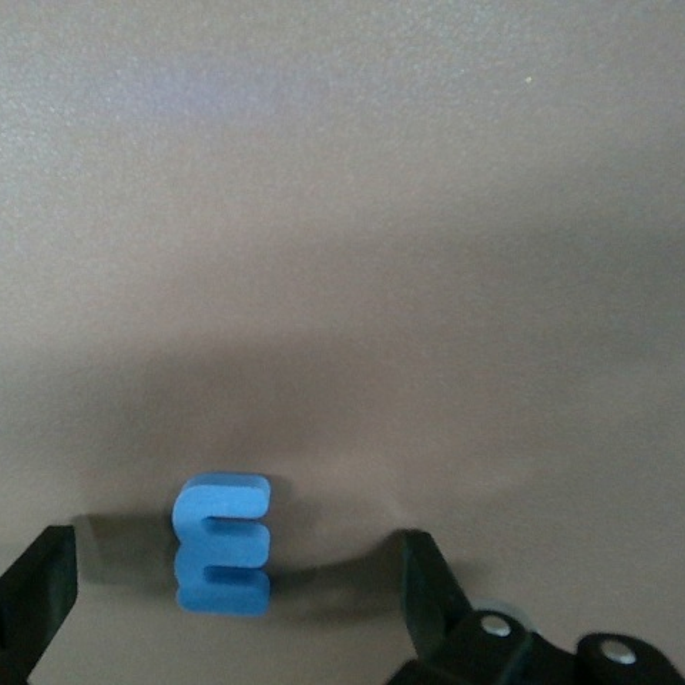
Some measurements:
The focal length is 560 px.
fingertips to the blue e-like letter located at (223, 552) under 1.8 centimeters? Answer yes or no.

no

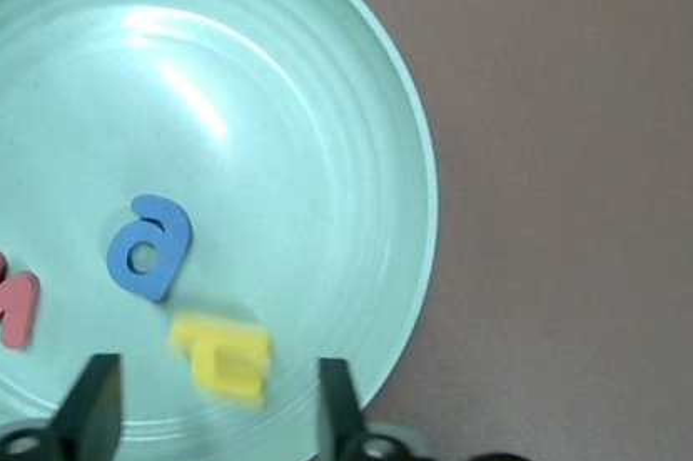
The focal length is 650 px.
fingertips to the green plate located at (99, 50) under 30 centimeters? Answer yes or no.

yes

